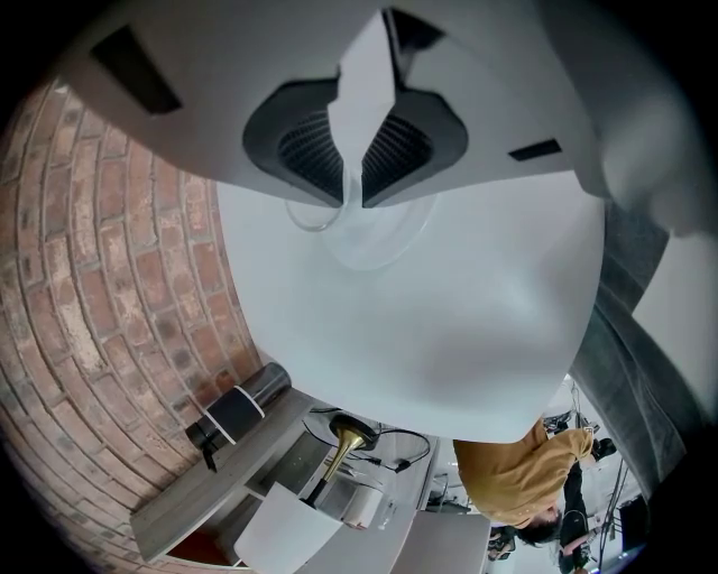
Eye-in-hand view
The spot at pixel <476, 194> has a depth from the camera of 118 millimeters.
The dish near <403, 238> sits 156 millimeters from the camera.
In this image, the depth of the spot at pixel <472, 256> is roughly 136 millimeters.
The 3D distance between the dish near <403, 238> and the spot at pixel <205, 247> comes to 392 millimeters.
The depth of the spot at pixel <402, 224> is 154 millimeters.
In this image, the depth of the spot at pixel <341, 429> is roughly 344 millimeters.
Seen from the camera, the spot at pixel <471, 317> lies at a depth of 152 millimeters.
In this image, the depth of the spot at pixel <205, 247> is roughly 288 millimeters.
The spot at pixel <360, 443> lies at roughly 325 millimeters from the camera.
